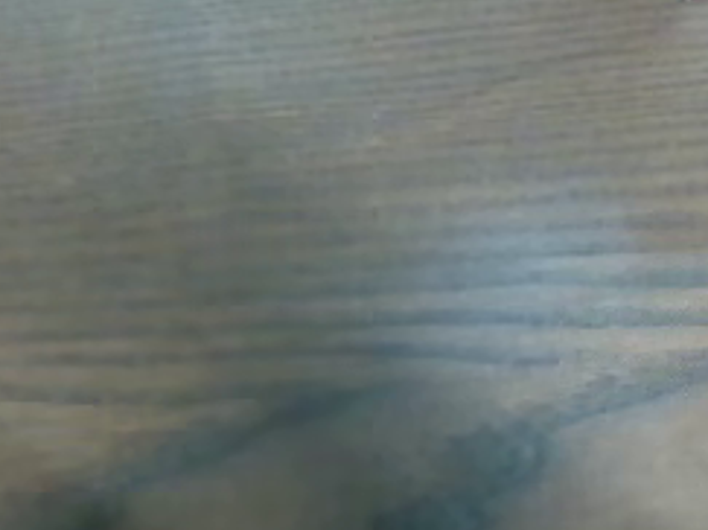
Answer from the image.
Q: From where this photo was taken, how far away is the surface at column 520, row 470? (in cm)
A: About 20.6 cm.
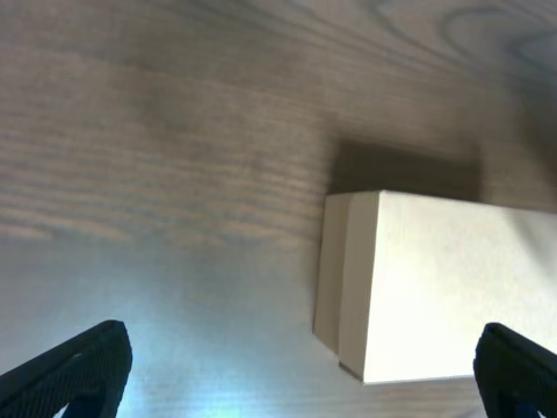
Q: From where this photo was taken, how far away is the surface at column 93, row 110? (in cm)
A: About 30.7 cm.
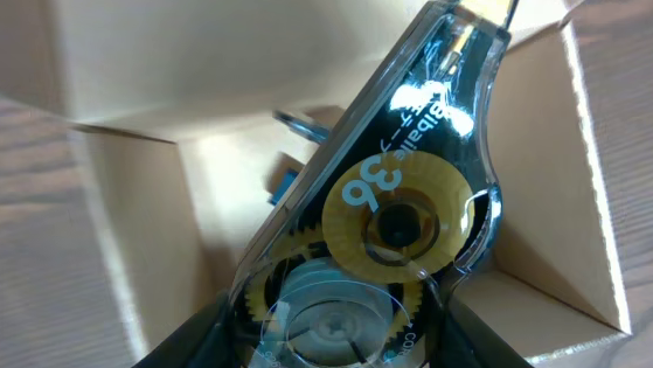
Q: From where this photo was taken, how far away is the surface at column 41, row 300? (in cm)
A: About 23.0 cm.
